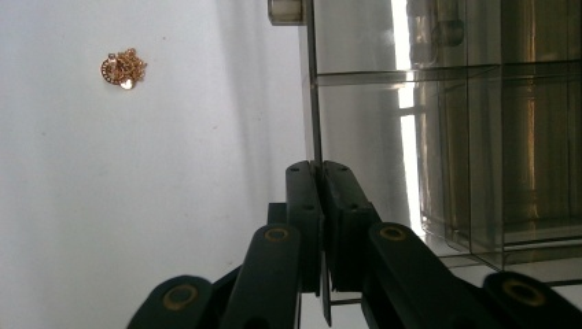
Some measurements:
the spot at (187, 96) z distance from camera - 150 mm
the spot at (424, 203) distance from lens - 160 mm
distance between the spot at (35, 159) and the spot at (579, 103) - 281 mm
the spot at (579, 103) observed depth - 155 mm
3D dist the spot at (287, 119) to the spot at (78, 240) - 125 mm
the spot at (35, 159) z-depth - 149 mm
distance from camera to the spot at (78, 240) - 154 mm
